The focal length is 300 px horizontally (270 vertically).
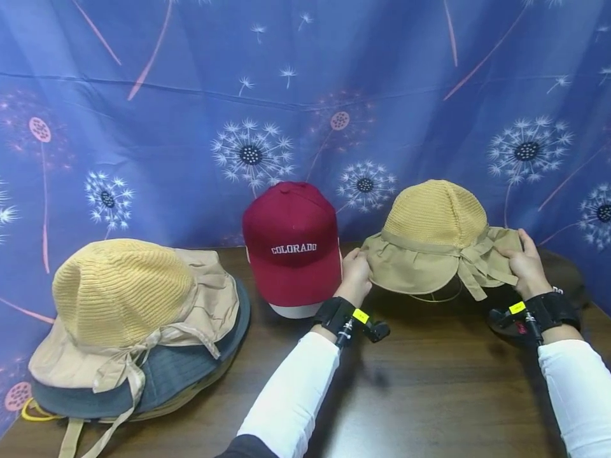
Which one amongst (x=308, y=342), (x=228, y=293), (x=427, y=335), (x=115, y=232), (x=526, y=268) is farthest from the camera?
(x=115, y=232)

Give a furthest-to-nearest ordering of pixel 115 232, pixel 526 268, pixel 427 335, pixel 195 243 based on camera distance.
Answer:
pixel 195 243, pixel 115 232, pixel 427 335, pixel 526 268

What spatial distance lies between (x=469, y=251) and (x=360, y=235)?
1.167ft

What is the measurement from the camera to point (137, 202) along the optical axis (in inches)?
30.19

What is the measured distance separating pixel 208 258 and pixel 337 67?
19.48 inches

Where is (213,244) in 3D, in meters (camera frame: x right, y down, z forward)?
(-0.246, 0.047, 0.831)

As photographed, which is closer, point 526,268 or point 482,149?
point 526,268

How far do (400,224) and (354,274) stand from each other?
0.134 metres

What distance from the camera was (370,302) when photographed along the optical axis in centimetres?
61.3

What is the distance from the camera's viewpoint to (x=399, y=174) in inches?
27.19

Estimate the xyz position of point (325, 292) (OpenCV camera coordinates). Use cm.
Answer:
(3.6, 12.7, 52.7)

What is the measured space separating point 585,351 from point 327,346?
32.6 cm

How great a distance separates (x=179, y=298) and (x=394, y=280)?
0.361 meters

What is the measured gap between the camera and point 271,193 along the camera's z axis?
1.740 feet

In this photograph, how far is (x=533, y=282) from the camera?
453 mm

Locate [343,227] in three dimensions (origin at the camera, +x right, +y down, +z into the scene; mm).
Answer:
(106, -3, 810)

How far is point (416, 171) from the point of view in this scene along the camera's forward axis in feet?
2.255

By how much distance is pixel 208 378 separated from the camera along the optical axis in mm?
481

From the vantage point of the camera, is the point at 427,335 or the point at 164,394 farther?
the point at 427,335

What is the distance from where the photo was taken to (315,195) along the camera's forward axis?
0.542 metres

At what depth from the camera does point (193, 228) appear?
2.652 feet

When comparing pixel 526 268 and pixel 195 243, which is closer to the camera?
pixel 526 268

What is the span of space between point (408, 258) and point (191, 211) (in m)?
0.553
